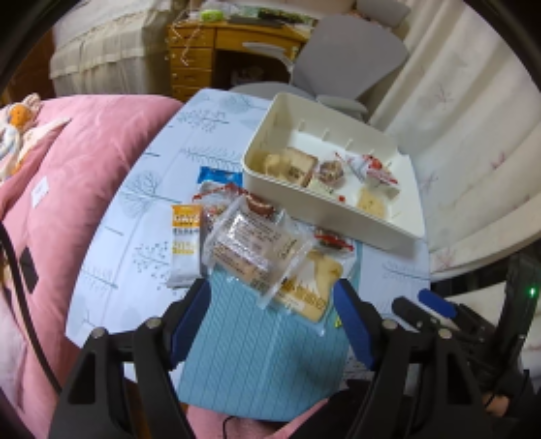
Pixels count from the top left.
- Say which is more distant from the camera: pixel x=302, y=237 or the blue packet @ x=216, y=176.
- the blue packet @ x=216, y=176
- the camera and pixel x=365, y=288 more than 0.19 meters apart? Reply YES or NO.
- YES
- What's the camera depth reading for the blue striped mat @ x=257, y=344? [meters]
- 0.249 meters
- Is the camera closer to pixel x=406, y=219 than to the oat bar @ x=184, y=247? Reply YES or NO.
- NO
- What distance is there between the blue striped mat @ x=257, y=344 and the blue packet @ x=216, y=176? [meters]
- 0.260 meters
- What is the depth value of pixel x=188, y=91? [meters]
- 1.120 meters
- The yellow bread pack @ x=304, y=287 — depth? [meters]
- 0.270 meters
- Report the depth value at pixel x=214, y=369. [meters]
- 0.223 meters
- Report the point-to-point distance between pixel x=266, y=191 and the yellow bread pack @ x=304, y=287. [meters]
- 0.141 meters
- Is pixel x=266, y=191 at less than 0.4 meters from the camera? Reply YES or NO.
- YES
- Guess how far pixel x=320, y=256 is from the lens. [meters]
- 0.277 meters
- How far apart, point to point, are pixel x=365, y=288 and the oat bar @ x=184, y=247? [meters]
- 0.290 meters
